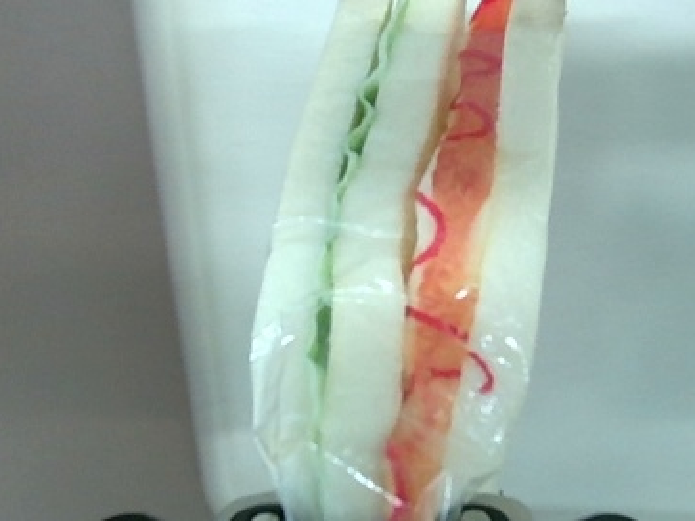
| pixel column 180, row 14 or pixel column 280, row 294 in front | Pixel column 280, row 294. |
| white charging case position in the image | No white charging case visible. |
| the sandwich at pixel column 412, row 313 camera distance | 0.121 meters. |
